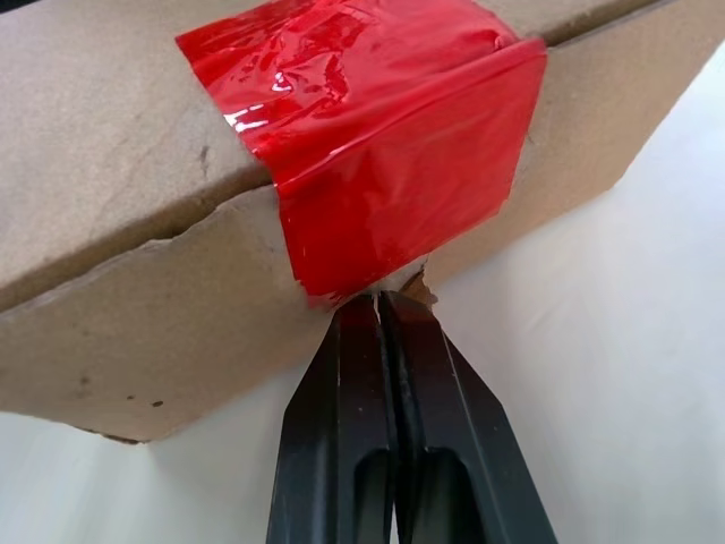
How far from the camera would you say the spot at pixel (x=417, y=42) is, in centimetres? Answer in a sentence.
The depth at the spot at pixel (x=417, y=42) is 6.4 centimeters.
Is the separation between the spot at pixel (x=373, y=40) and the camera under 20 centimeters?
yes
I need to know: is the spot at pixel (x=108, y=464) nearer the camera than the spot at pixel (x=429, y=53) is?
no
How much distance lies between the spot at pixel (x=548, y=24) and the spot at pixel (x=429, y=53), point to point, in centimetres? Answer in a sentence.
The distance from the spot at pixel (x=548, y=24) to the spot at pixel (x=429, y=53) is 1.8 centimeters.
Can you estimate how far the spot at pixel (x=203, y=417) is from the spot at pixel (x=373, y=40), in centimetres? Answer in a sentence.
distance from the spot at pixel (x=373, y=40) to the spot at pixel (x=203, y=417) is roughly 8.5 centimeters
